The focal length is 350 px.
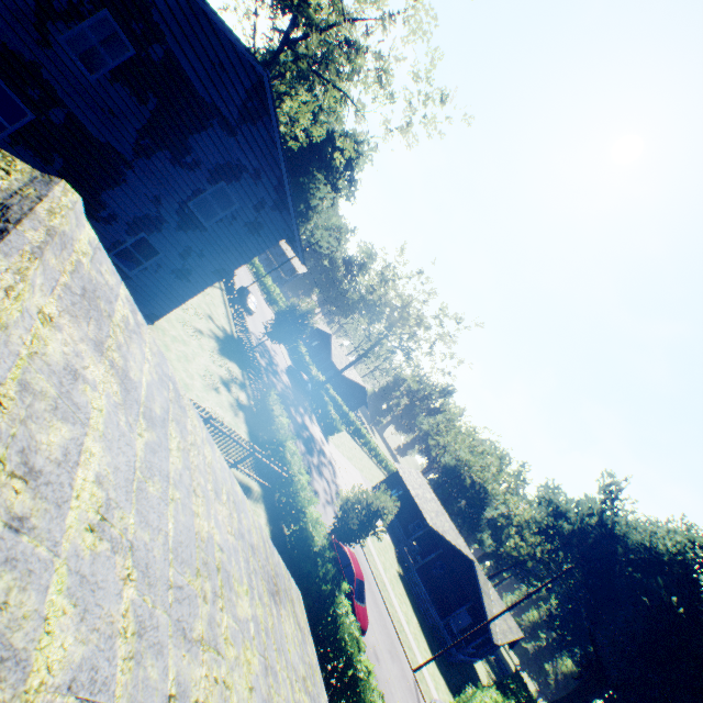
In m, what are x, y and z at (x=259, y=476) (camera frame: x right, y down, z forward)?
(-4.87, 6.62, 18.67)

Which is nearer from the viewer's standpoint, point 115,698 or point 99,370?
point 115,698

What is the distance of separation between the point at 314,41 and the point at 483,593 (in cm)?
4986

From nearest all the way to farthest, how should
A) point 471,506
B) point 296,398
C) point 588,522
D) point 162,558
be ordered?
point 162,558 < point 296,398 < point 588,522 < point 471,506

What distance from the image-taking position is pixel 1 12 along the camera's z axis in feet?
29.6

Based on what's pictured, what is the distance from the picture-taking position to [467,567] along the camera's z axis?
34.5 metres

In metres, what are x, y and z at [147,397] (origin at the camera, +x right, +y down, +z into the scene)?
(-1.19, 0.27, 2.05)

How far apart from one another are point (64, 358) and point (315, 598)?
665 inches

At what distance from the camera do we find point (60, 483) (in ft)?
3.54

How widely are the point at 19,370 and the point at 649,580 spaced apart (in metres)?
61.6

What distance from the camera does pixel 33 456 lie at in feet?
3.29

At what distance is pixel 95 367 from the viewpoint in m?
1.54

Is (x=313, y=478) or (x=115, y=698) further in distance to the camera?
(x=313, y=478)

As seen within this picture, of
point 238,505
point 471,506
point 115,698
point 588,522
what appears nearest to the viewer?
point 115,698

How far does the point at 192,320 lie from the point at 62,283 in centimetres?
2392

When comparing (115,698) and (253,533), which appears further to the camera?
(253,533)

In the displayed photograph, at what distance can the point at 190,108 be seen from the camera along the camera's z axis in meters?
11.5

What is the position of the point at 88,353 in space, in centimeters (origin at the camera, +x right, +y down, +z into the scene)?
(-114, 1, 152)

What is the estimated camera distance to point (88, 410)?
1.37 metres

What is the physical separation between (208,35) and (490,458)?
68.1 m

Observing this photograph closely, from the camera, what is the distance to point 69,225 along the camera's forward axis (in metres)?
1.72

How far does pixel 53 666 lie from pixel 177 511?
3.63 ft

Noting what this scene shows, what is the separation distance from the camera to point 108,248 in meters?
12.9
